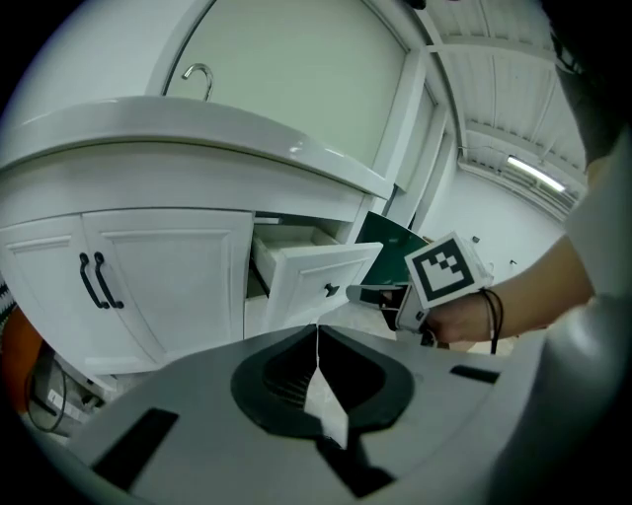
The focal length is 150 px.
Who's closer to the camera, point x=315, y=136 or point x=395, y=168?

point x=315, y=136

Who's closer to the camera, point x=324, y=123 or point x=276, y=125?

point x=276, y=125

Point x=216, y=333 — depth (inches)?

13.5in

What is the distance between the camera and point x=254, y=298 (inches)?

14.3in

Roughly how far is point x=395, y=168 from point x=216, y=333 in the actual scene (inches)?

67.8in

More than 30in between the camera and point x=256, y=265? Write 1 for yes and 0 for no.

0

